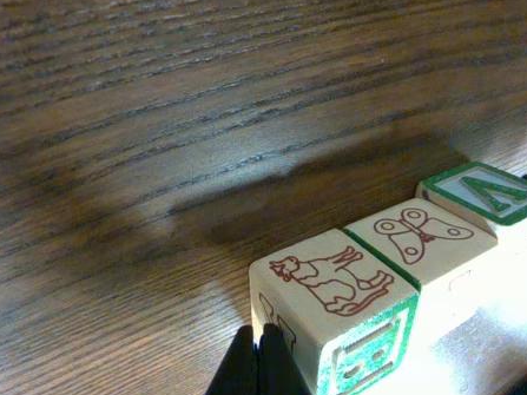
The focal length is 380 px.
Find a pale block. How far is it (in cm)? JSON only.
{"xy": [335, 297], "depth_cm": 8.7}
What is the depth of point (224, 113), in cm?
7.7
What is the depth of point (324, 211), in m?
0.106
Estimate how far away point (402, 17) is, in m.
0.089
